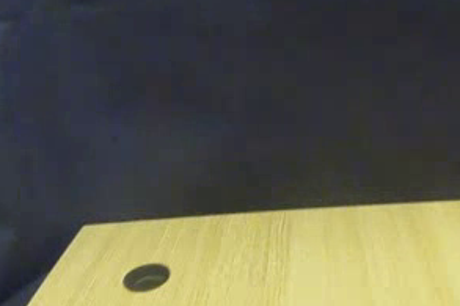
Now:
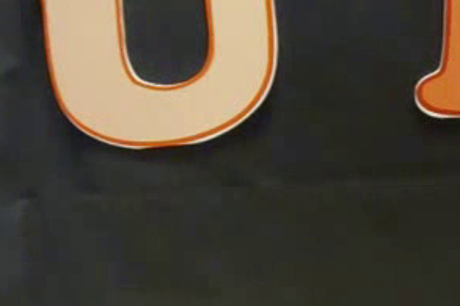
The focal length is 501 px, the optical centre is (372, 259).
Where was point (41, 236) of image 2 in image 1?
[23, 54]
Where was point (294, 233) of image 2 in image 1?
[318, 39]
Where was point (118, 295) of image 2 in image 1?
[107, 117]
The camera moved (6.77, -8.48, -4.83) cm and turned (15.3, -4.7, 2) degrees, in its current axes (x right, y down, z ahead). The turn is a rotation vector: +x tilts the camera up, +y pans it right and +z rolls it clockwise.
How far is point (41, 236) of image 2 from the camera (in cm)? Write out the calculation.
Match in image 1: (23, 54)
Lens distortion: too large to triangulate
Depth by eye ~ 52.2 cm
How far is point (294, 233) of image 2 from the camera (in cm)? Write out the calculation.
Match in image 1: (318, 39)
Lens distortion: too large to triangulate
Depth by eye ~ 55.7 cm
